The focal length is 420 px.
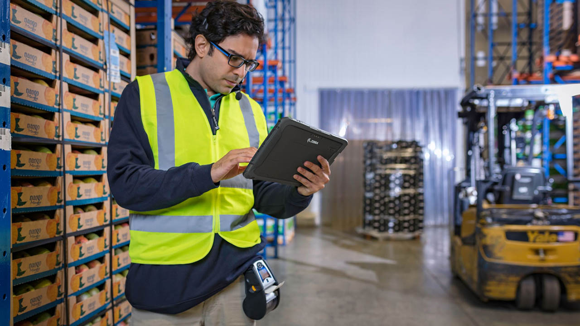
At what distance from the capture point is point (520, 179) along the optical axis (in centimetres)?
558

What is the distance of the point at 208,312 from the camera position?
5.14ft

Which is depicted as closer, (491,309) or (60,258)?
(60,258)

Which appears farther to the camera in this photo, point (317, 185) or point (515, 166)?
point (515, 166)

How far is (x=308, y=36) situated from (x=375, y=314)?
32.3 feet

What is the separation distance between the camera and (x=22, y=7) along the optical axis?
234 cm

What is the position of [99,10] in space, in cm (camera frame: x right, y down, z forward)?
(-130, -104, 289)

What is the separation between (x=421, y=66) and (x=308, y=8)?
3.90 m

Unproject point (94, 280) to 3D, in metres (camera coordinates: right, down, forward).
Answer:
(-1.30, 0.78, 2.82)

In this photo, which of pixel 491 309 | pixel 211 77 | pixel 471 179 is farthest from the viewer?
pixel 471 179

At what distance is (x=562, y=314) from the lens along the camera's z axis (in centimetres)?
502

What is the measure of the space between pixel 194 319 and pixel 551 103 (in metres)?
6.22

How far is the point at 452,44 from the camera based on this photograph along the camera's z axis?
12992mm

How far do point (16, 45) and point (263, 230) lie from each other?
6.07 meters

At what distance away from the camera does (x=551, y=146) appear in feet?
36.7

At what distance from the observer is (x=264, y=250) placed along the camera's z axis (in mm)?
6949

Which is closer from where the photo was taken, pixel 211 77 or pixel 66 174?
pixel 211 77

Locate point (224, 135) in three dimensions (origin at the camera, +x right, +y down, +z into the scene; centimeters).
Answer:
(-25, -11, 163)

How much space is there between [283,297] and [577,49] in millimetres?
7907

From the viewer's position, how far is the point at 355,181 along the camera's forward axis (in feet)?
42.3

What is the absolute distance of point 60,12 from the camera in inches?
99.0

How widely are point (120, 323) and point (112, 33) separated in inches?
83.0

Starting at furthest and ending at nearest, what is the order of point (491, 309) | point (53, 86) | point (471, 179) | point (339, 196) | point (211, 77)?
point (339, 196) > point (471, 179) > point (491, 309) > point (53, 86) > point (211, 77)
